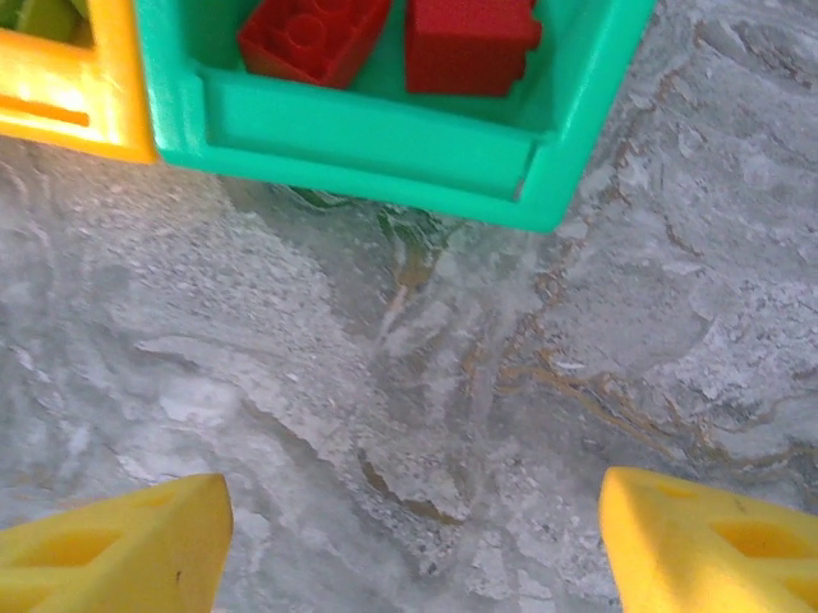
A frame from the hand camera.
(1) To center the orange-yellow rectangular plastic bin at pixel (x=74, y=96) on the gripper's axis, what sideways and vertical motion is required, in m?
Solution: left 0.092 meters, up 0.066 meters
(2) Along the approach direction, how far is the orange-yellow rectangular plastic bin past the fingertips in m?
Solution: 0.077 meters
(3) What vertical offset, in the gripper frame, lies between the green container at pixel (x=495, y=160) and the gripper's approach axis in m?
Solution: up 0.049 meters
